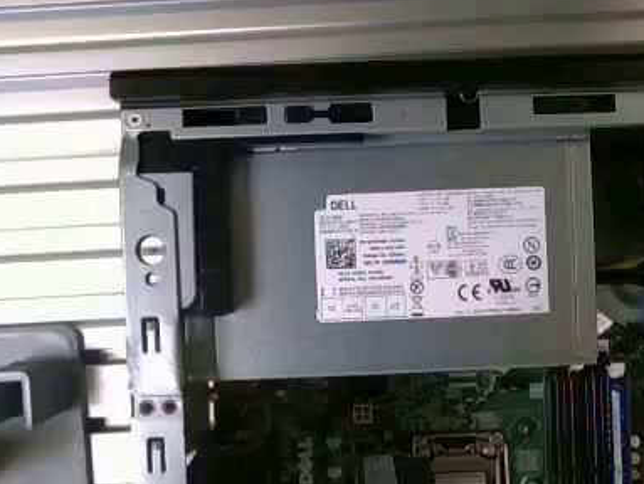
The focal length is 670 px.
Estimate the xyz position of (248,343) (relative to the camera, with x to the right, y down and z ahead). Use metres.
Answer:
(-0.025, 0.034, 0.223)

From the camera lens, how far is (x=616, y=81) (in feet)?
0.694

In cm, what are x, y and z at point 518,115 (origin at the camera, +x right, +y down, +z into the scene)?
(6.3, -4.1, 21.3)

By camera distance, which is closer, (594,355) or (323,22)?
(594,355)

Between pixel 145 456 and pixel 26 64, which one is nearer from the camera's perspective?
pixel 145 456

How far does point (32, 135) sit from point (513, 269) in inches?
11.44

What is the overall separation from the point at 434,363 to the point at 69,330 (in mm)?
242

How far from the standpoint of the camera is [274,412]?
364 millimetres

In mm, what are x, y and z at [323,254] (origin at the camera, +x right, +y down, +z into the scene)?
(1, 4, 223)

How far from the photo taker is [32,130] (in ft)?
1.266

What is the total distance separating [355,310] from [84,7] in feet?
0.882

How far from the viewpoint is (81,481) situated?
0.375m

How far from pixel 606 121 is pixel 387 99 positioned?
7.1cm

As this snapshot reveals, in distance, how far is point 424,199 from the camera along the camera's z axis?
0.223 metres

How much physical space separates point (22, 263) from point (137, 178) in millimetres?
210

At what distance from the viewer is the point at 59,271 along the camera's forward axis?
1.258 feet

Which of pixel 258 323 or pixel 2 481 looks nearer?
pixel 258 323

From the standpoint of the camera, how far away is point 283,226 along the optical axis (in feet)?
0.734

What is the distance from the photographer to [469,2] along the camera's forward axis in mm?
377

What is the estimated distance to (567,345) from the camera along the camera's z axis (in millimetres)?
220

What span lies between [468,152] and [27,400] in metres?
0.257
